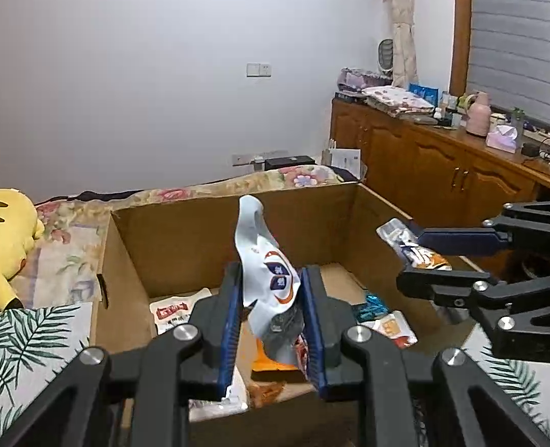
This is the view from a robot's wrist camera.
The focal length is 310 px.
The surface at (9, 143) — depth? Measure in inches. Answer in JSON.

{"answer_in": 53.2}

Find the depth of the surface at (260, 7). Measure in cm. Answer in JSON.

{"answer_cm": 162.0}

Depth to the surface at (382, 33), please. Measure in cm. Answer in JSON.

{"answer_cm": 201.0}

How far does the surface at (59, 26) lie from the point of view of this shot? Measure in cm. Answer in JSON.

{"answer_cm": 117.2}

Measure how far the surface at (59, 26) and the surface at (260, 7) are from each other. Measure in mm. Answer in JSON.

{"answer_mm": 1249}

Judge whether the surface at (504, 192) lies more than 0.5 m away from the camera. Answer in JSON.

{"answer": true}

